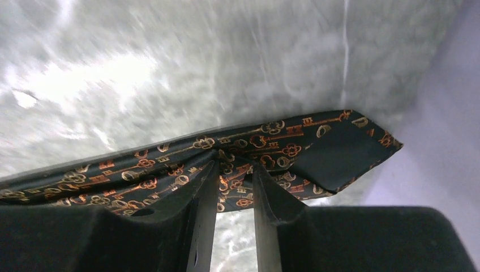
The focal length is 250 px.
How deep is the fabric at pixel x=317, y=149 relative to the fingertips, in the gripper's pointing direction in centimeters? 0.7 cm.
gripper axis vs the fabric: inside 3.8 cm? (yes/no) No.
